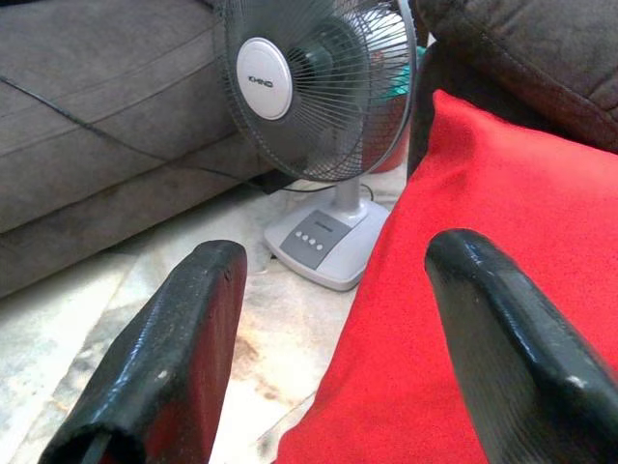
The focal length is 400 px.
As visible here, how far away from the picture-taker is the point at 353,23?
452mm

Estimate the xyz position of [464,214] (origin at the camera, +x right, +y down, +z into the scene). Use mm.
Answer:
(112, -13, 278)

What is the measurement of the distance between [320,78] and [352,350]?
0.343 meters

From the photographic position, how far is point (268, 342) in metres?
0.662

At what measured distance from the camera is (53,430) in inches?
22.60

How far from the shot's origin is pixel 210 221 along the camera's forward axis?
0.875 meters

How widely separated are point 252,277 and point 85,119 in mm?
386

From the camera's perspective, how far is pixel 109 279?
774 millimetres

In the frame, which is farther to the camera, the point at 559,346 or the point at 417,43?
the point at 417,43

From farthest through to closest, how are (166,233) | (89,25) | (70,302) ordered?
(166,233) > (70,302) > (89,25)

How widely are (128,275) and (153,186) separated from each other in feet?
0.668

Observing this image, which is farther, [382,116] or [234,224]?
[234,224]

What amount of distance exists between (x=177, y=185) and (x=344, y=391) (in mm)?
541

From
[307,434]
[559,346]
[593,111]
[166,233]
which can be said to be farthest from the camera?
[166,233]

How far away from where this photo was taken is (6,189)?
0.536 meters

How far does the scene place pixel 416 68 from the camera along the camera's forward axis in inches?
16.50

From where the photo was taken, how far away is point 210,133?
0.695 metres

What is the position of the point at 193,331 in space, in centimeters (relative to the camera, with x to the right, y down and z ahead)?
(-1.9, 1.6, 6.2)

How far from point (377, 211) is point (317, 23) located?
0.411 metres

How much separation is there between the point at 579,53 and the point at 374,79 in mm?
244

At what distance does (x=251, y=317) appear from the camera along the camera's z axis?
697mm

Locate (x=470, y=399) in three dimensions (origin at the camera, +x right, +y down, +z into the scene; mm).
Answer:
(33, 35, 80)
